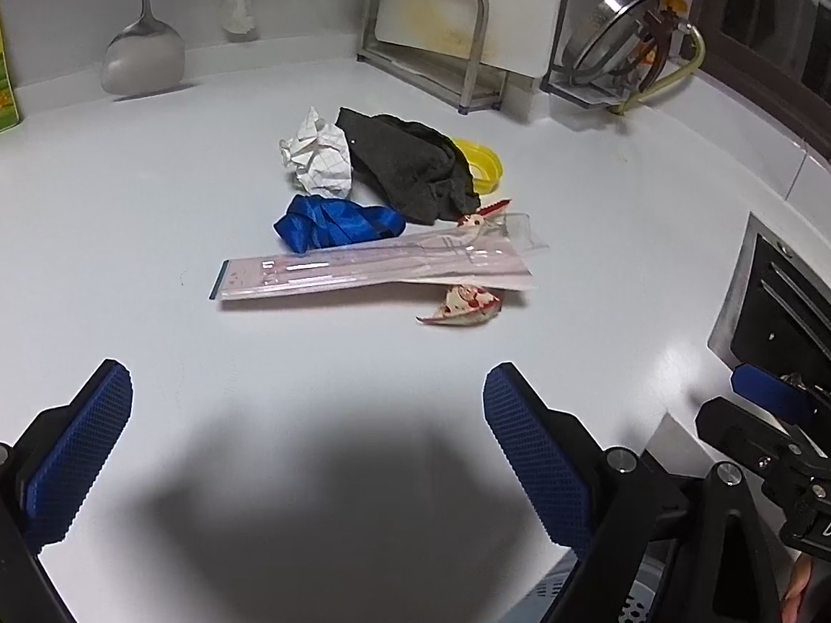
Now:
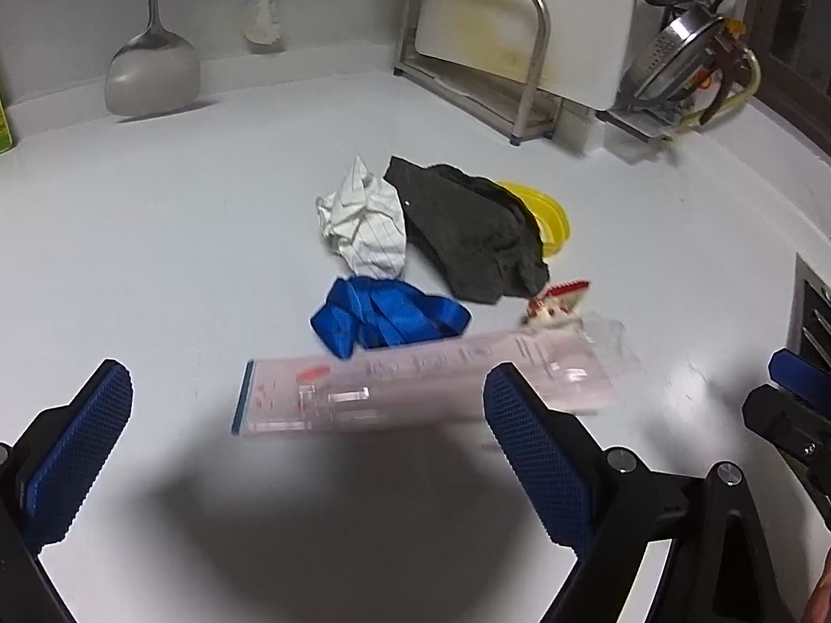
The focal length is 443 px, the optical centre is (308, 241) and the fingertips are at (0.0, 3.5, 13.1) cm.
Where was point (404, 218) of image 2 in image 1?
[349, 151]
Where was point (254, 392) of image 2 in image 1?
[228, 277]
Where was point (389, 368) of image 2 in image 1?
[336, 256]
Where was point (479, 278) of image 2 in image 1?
[415, 199]
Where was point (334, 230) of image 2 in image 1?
[293, 162]
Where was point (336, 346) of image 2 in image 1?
[294, 241]
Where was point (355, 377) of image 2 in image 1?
[309, 261]
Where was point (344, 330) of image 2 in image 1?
[300, 229]
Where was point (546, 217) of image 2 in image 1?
[482, 163]
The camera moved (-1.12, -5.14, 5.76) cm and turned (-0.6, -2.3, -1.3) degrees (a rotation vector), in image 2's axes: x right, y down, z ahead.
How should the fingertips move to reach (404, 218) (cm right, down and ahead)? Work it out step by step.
Same point in image 1: (349, 151)
Lens distortion: small
Without the rotation = (349, 151) rotated by (0.6, 2.3, 1.3) degrees = (369, 147)
Parallax in y = 147 - 218 = -71 px
Pixels from centre = 147 - 241 = -94 px
Depth = (focal length * move down - pixels from centre * move ahead) / parallax = (443 * (-5.14) - (-94) * 5.76) / (-71) = (-2277.02 - (-541.44)) / (-71) = -1735.58 / (-71) = 24.4 cm
Right of the camera = (x - centre x) * depth / focal length = (404 - 308) * 24.4 / 443 = 5.3 cm
Down from the camera = (y - centre y) * depth / focal length = (218 - 241) * 24.4 / 443 = -1.3 cm
Offset = (right, down, depth) - fingertips = (5.3, -1.3, 24.4) - (0.0, 3.5, 13.1) = (5.3, -4.8, 11.3) cm
Would the fingertips close on that exact spot? no
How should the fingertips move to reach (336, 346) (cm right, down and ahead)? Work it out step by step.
Same point in image 1: (294, 241)
Lens distortion: small
Without the rotation = (294, 241) rotated by (0.6, 2.3, 1.3) degrees = (312, 236)
Parallax in y = 236 - 346 = -110 px
Pixels from centre = 236 - 241 = -5 px
Depth = (focal length * move down - pixels from centre * move ahead) / parallax = (443 * (-5.14) - (-5) * 5.76) / (-110) = (-2277.02 - (-28.8)) / (-110) = -2248.22 / (-110) = 20.4 cm
Right of the camera = (x - centre x) * depth / focal length = (336 - 308) * 20.4 / 443 = 1.3 cm
Down from the camera = (y - centre y) * depth / focal length = (346 - 241) * 20.4 / 443 = 4.8 cm
Offset = (right, down, depth) - fingertips = (1.3, 4.8, 20.4) - (0.0, 3.5, 13.1) = (1.3, 1.3, 7.3) cm
Would the fingertips close on that exact spot? no
